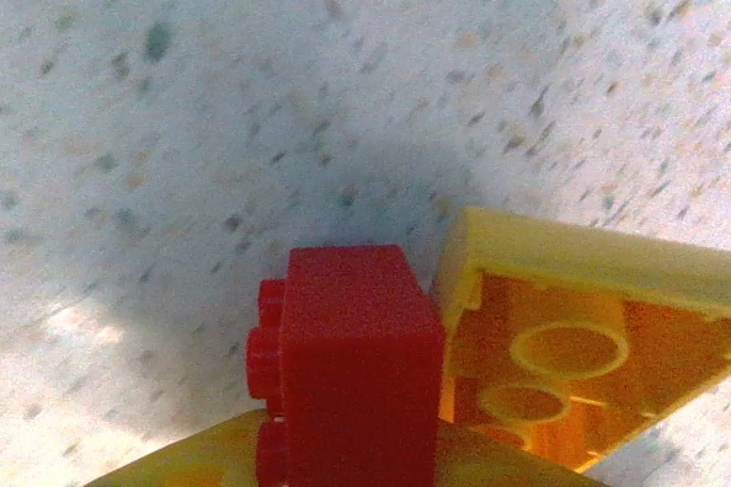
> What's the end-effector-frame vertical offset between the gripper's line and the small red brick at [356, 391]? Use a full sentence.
In the gripper frame, the small red brick at [356, 391]'s up/down displacement from the approach line is 4 cm up.
